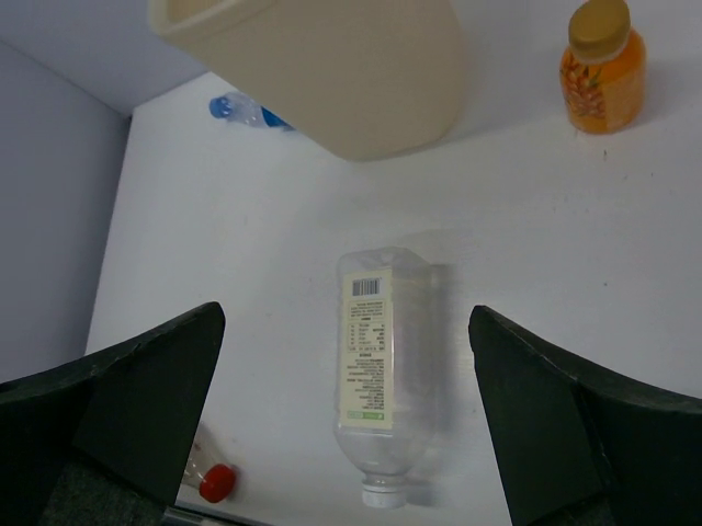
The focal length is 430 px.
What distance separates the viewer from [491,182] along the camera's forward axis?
0.444 m

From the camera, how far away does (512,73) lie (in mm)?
462

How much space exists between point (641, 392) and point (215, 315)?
0.121 metres

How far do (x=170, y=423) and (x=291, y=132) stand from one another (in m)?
0.560

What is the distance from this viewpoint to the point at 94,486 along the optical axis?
0.080 m

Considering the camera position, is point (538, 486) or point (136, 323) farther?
point (136, 323)

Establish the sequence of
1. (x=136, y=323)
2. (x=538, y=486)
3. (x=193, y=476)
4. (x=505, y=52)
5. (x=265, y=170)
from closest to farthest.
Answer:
(x=538, y=486), (x=505, y=52), (x=193, y=476), (x=265, y=170), (x=136, y=323)

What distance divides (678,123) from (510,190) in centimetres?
14.8

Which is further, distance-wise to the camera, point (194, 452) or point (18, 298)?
point (18, 298)

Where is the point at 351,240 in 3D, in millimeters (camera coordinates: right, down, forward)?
(-11, -23, 517)

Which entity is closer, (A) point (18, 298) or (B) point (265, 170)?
(B) point (265, 170)

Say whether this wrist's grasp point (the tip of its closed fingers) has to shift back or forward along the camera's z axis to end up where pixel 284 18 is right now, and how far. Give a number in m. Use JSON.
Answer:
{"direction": "forward", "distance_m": 0.152}

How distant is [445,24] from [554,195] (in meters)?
0.210

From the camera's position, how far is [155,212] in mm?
749

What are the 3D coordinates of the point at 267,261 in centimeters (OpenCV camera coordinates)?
(-12.6, 0.2, 57.9)

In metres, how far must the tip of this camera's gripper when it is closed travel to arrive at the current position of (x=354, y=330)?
0.244

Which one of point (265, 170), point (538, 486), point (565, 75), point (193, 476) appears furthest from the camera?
point (265, 170)

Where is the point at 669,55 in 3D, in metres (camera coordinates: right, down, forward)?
(0.280, -0.186, 0.386)

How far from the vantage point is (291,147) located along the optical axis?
2.006 feet

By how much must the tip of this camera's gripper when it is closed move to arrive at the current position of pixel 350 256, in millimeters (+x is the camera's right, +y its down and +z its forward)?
(-4, -22, 265)

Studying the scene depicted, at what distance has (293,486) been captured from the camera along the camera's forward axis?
1.557ft

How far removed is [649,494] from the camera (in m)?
0.060

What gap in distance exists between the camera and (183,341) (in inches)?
4.66

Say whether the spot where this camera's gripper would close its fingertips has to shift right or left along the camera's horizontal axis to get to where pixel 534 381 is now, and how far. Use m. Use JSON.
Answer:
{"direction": "right", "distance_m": 0.044}

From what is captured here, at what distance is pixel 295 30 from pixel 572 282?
1.015 ft

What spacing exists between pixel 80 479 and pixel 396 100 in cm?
38.7

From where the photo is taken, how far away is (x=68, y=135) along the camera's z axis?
82.1cm
